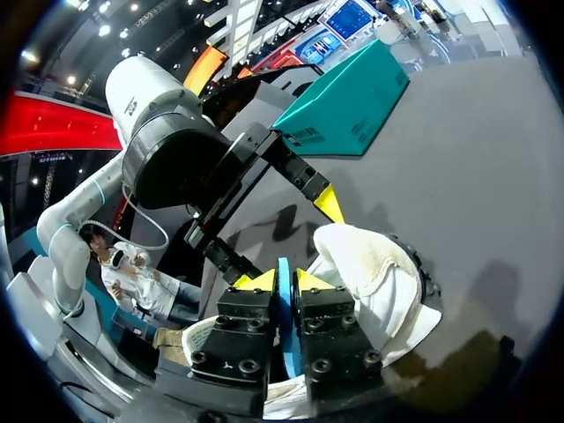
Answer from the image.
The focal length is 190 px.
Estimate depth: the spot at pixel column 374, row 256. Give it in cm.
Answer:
~8.9 centimetres.
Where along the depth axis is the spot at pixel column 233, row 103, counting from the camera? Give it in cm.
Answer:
~231.7 centimetres.
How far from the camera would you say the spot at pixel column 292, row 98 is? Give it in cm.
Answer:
~66.5 centimetres.
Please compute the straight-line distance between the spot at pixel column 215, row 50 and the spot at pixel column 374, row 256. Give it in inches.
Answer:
~288.2 inches.
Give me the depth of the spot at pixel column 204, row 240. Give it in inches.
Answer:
~6.4 inches.
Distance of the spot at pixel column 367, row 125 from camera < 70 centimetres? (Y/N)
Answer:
Y.
